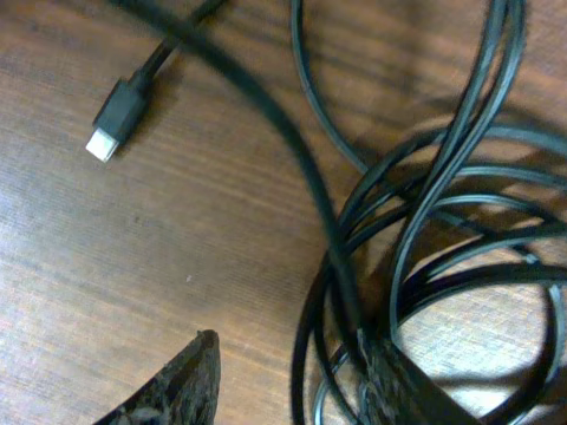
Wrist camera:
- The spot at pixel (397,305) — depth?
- 4.2 in.
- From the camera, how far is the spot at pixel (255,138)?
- 4.4 in.
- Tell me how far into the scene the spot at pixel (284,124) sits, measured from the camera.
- 4.3 in.
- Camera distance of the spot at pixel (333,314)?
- 4.4 in.
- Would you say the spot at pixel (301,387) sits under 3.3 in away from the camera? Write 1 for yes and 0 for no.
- 0
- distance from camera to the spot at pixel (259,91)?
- 4.3 in.
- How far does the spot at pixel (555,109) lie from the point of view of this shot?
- 3.9 in.
